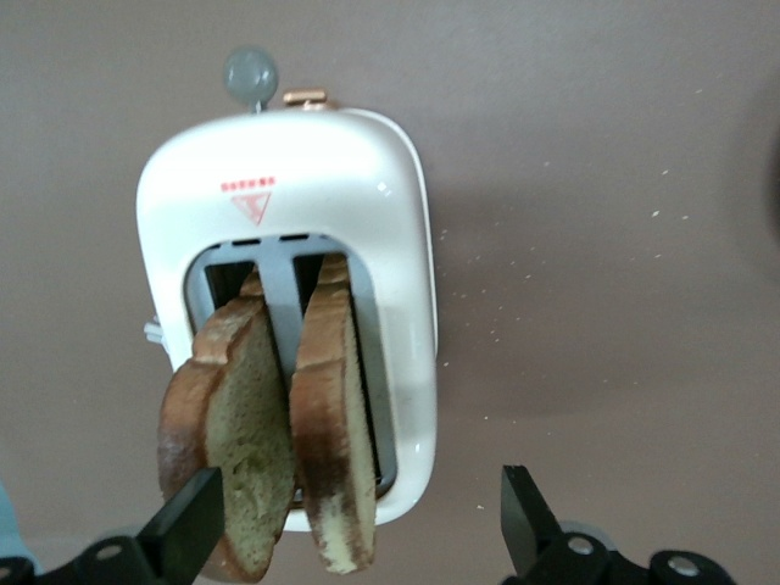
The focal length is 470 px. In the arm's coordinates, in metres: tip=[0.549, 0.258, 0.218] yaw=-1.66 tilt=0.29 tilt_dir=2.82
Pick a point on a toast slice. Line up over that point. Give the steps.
Toast slice: at (332, 438)
Where the gripper would land: (381, 377)
Gap right in the picture: about -0.010 m
Gap up in the picture: about 0.015 m, ignoring height (the point only appears below the landing spot because of the viewpoint)
Picture right, in the arm's axes = (cos(yaw), sin(yaw)) = (cos(-1.66), sin(-1.66)) = (-0.089, -0.996)
Picture up, in the arm's axes = (-sin(yaw), cos(yaw)) = (0.996, -0.089)
Move = gap right * picture right + gap up * picture up = -0.010 * (-0.089, -0.996) + 0.015 * (0.996, -0.089) = (0.016, 0.009) m
New position = tip + move = (0.549, 0.258) + (0.016, 0.009) = (0.565, 0.267) m
Distance to move = sqrt(0.016^2 + 0.009^2) = 0.018 m
Lined up to begin with (within 0.02 m)? 0.018 < 0.02, so yes
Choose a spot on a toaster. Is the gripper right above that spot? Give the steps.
Toaster: at (266, 189)
Where the gripper would land: (381, 377)
Gap right in the picture: about -0.046 m
Gap up in the picture: about 0.088 m
Picture right, in the arm's axes = (cos(yaw), sin(yaw)) = (cos(-1.66), sin(-1.66)) = (-0.089, -0.996)
Picture up, in the arm's axes = (-sin(yaw), cos(yaw)) = (0.996, -0.089)
Move = gap right * picture right + gap up * picture up = -0.046 * (-0.089, -0.996) + 0.088 * (0.996, -0.089) = (0.092, 0.038) m
New position = tip + move = (0.549, 0.258) + (0.092, 0.038) = (0.641, 0.296) m
Distance to move = sqrt(0.092^2 + 0.038^2) = 0.100 m
Lined up (within 0.02 m)? 0.100 >= 0.02, so no
